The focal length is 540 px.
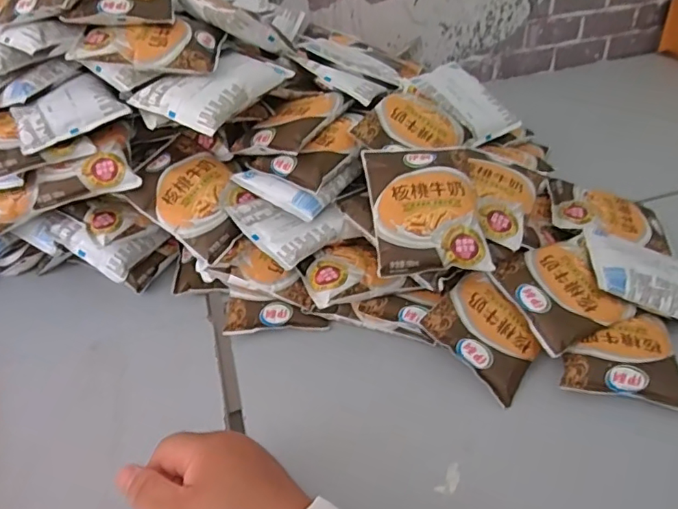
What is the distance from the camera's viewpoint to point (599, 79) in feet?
3.117

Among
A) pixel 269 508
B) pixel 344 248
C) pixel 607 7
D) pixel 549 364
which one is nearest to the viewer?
pixel 269 508

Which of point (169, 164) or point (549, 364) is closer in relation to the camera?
point (549, 364)

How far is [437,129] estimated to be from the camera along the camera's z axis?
1.765ft

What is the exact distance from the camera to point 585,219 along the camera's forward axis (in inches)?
21.77

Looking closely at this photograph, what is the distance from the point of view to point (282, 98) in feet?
1.830

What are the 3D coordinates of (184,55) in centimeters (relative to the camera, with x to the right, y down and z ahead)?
(-14.0, -18.1, 48.8)

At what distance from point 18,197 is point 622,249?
581 mm

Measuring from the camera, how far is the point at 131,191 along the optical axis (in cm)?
51.4

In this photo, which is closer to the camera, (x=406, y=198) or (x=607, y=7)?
(x=406, y=198)

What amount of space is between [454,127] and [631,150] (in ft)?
1.242

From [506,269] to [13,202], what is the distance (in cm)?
47.7

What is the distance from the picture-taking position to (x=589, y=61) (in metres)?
0.988

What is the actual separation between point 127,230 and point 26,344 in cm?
14.7

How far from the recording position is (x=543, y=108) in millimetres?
878

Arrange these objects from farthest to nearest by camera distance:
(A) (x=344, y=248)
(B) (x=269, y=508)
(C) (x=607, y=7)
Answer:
(C) (x=607, y=7), (A) (x=344, y=248), (B) (x=269, y=508)

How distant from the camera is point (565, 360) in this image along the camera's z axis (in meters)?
0.446

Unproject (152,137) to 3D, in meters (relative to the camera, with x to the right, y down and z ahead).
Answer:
(-0.192, -0.120, 0.552)

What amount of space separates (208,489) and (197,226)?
256mm

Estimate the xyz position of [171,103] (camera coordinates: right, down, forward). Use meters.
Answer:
(-0.152, -0.137, 0.489)

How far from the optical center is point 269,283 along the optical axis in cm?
51.1

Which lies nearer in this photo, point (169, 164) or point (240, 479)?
point (240, 479)

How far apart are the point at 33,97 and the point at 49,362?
24.7cm
